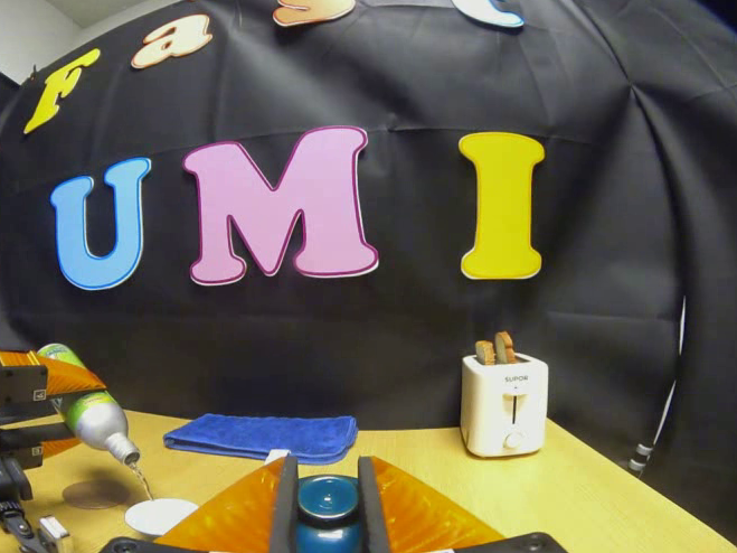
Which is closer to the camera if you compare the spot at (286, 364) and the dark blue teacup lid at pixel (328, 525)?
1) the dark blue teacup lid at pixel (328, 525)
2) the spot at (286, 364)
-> 1) the dark blue teacup lid at pixel (328, 525)
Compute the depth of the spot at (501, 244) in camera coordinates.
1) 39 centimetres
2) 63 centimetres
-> 2) 63 centimetres
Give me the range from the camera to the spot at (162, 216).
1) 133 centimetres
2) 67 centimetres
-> 2) 67 centimetres
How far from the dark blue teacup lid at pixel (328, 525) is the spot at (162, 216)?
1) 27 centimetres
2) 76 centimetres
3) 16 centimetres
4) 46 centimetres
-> 2) 76 centimetres
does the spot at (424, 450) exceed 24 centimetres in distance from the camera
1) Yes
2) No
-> 1) Yes
